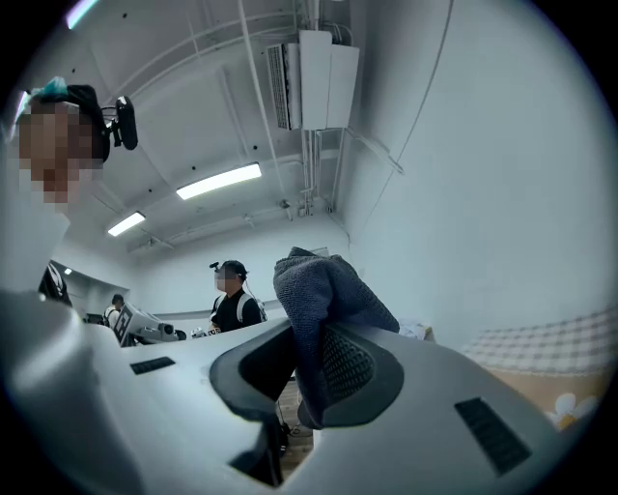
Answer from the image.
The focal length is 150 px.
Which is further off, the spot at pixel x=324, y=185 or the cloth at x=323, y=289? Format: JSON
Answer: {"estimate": "spot at pixel x=324, y=185"}
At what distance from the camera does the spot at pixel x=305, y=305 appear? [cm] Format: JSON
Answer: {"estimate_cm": 9.0}
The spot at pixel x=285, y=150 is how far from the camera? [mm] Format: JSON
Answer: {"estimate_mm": 2045}
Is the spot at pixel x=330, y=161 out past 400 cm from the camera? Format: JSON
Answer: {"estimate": false}
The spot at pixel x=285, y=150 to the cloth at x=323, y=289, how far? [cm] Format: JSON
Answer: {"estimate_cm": 250.2}
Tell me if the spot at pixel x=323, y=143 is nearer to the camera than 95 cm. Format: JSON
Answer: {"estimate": false}
